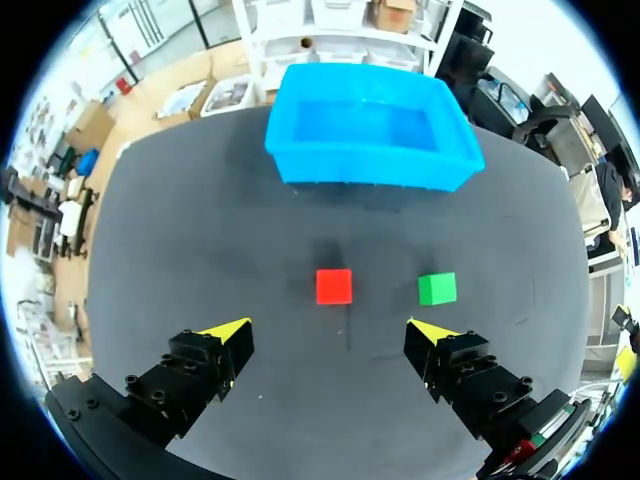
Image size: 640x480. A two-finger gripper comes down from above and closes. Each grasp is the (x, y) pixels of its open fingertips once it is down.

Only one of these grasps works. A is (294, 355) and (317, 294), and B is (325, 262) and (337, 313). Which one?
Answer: B

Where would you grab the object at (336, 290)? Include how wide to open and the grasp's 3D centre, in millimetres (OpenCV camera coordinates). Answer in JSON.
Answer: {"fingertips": [[306, 287], [358, 286]], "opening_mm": 51, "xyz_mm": [3, 41, 202]}

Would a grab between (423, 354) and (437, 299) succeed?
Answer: No

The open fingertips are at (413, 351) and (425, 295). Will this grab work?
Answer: No

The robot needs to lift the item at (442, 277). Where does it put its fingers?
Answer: [[405, 297], [458, 286]]

